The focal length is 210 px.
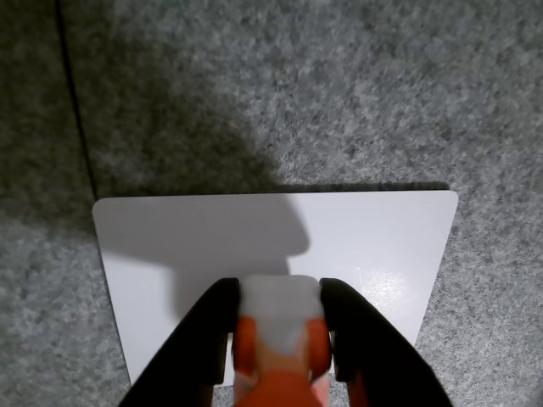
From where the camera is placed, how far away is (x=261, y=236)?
0.361ft

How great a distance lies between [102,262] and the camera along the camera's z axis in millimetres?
108

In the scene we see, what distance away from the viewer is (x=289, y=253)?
4.53 inches

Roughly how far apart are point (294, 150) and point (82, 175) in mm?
99

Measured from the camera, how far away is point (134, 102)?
0.289 ft

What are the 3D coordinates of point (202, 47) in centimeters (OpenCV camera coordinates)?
(-2.6, -6.4, 8.5)

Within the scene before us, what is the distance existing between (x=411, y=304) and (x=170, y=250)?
0.151 metres

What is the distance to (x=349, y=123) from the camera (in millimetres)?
98

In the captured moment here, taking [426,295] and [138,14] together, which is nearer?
[138,14]

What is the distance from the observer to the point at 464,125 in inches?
4.06

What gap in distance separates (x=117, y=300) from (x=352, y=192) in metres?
0.140

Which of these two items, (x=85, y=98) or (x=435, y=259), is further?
(x=435, y=259)

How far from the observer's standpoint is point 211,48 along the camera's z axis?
8.5cm

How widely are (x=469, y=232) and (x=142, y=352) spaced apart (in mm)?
209

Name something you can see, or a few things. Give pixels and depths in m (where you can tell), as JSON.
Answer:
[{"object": "shrimp sushi", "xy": [280, 360]}, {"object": "card", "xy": [254, 229], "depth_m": 0.109}]

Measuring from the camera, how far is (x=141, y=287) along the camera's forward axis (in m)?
0.114

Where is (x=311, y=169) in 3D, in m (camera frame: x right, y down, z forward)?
(0.023, -0.017, 0.104)

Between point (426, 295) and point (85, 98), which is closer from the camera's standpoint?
point (85, 98)
